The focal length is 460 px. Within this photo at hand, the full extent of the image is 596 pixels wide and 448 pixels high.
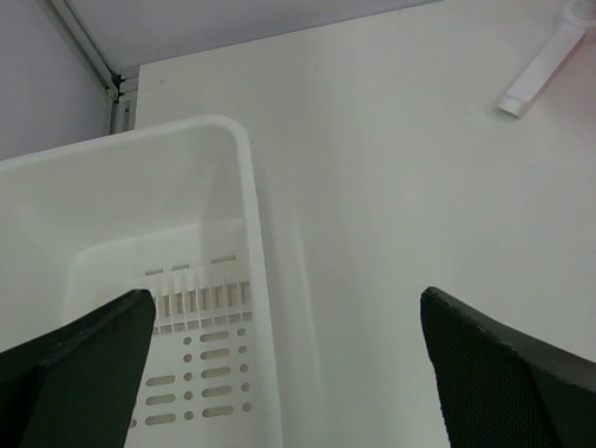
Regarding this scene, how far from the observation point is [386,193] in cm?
54.3

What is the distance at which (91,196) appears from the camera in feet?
1.537

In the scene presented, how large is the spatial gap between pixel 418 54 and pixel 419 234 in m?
0.275

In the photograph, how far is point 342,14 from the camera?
70.2 cm

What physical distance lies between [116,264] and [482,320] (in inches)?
19.20

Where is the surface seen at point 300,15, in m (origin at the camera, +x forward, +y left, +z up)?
(0.699, -0.003, 0.310)

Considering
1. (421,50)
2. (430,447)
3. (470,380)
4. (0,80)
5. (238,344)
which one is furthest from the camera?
(421,50)

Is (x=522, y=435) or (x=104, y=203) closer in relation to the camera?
(x=522, y=435)

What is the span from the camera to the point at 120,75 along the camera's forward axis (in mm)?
746

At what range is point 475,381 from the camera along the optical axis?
0.107 meters

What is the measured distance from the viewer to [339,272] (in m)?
0.504

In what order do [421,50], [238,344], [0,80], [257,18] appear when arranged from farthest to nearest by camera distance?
[257,18] → [421,50] → [0,80] → [238,344]

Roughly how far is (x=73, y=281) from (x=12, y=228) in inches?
3.87

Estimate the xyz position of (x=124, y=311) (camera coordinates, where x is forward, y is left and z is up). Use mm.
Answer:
(122, 47, -24)

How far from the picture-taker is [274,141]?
1.989 feet

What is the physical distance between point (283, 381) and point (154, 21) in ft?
1.779

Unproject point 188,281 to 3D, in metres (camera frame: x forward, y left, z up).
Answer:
(0.503, 0.121, -0.064)

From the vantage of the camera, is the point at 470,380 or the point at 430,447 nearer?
the point at 470,380

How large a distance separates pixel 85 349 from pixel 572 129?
59.4 cm

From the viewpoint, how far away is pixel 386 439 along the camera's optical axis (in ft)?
1.367

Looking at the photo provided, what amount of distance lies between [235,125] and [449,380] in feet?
1.046

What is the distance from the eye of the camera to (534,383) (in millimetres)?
81

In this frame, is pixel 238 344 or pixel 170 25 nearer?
pixel 238 344
